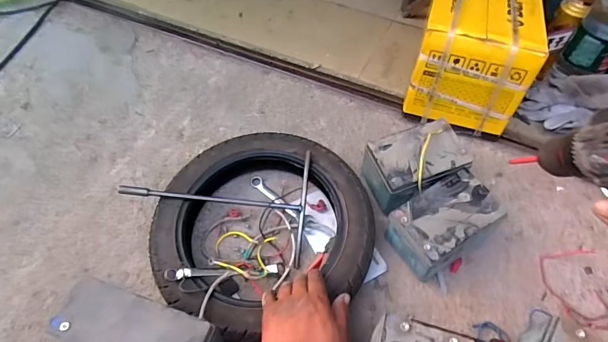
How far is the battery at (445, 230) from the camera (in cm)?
61.3
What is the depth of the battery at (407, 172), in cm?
66.9
